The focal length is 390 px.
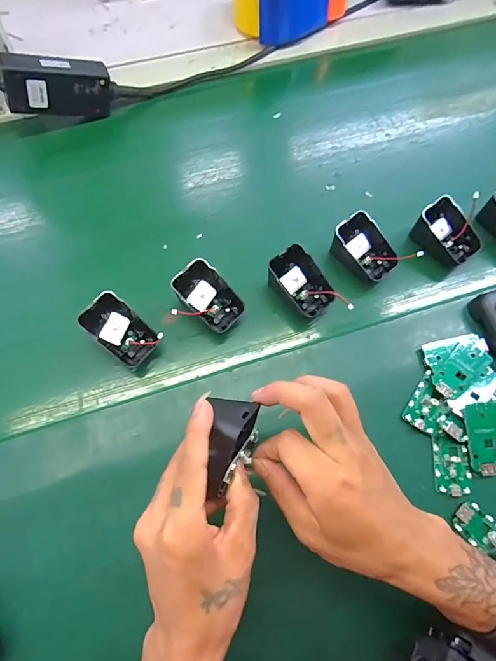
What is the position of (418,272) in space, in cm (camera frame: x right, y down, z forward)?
(18.5, -6.1, 43.5)

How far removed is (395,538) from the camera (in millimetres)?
233

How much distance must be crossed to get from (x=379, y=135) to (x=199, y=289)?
32.9 centimetres

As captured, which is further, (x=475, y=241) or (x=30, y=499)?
(x=475, y=241)

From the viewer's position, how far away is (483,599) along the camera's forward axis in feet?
0.782

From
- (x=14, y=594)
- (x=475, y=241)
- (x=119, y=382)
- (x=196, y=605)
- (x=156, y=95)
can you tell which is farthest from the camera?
(x=156, y=95)

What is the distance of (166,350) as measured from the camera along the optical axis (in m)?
0.394

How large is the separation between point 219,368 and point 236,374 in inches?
0.80

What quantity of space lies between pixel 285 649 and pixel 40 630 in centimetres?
18.9

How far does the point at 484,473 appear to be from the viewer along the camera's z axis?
1.129ft

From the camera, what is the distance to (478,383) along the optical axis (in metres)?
0.372

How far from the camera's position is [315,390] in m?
0.248

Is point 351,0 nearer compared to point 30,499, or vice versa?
point 30,499

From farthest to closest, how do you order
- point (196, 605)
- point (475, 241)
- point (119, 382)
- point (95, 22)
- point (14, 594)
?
point (95, 22) > point (475, 241) > point (119, 382) > point (14, 594) > point (196, 605)

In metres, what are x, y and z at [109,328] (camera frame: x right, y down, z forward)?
(-0.131, 0.000, 0.359)

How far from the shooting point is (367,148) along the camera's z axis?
1.670 ft

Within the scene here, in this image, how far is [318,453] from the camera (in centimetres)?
24.0

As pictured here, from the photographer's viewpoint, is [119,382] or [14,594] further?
[119,382]

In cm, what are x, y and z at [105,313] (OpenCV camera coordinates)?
(-13.5, -1.4, 35.8)

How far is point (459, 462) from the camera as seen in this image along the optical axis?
1.139 feet

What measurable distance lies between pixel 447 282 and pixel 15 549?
484 mm

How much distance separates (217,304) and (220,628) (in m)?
0.265

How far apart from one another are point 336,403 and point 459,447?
17.5 centimetres
